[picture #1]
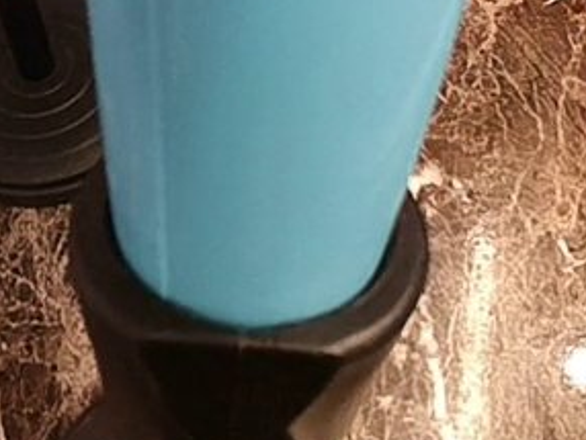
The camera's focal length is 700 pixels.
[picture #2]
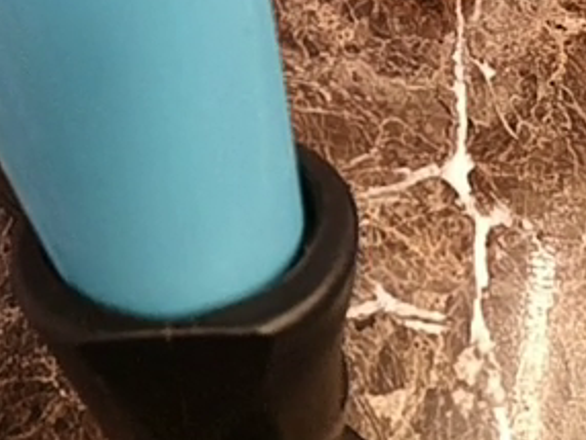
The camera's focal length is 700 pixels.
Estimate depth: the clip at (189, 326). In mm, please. 73 millimeters
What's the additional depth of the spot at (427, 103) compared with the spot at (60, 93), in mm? 256 millimeters
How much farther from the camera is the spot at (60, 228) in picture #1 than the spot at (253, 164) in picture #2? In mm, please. 208 millimeters
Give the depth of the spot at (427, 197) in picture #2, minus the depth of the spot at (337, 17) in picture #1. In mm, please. 245 millimeters
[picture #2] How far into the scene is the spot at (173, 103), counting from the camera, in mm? 59 millimeters
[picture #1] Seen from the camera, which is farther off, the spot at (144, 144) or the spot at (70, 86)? The spot at (70, 86)
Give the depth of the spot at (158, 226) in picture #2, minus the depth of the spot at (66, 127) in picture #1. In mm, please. -210 millimeters
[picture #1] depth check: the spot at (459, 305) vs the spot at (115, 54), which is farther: The spot at (459, 305)
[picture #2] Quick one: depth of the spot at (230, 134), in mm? 64 millimeters
